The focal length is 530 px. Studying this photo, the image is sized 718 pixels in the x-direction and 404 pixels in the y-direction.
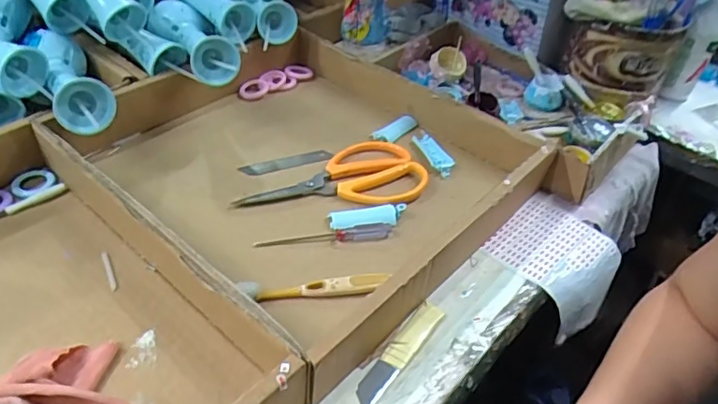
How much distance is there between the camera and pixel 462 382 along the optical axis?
0.40 metres

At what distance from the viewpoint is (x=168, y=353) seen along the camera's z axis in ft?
1.26

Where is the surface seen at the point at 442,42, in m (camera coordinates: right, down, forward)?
(0.118, -0.226, 0.755)

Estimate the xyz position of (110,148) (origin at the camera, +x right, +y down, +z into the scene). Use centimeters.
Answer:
(-26.0, -5.6, 55.8)

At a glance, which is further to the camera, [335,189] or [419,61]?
[419,61]

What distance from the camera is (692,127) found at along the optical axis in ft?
2.25

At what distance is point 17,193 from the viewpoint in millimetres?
494

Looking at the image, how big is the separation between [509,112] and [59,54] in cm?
50.4

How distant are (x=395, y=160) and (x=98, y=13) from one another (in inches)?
13.74

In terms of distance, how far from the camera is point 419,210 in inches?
20.53

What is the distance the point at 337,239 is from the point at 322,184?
7.4 centimetres

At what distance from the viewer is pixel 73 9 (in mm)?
570

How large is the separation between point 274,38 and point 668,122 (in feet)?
1.69

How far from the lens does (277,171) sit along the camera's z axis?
547 millimetres

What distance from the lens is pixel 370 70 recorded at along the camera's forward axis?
651mm

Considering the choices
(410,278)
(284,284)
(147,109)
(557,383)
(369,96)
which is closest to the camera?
(410,278)

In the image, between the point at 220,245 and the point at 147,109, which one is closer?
the point at 220,245

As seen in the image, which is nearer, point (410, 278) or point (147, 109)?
point (410, 278)

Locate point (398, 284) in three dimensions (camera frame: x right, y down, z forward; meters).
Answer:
(0.028, 0.059, 0.382)

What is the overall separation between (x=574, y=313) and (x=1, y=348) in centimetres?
45.9

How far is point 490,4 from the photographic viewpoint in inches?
28.81

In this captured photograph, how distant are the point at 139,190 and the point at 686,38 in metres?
0.66

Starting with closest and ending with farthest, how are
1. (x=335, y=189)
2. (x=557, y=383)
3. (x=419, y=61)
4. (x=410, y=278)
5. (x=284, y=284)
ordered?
(x=410, y=278)
(x=284, y=284)
(x=335, y=189)
(x=419, y=61)
(x=557, y=383)
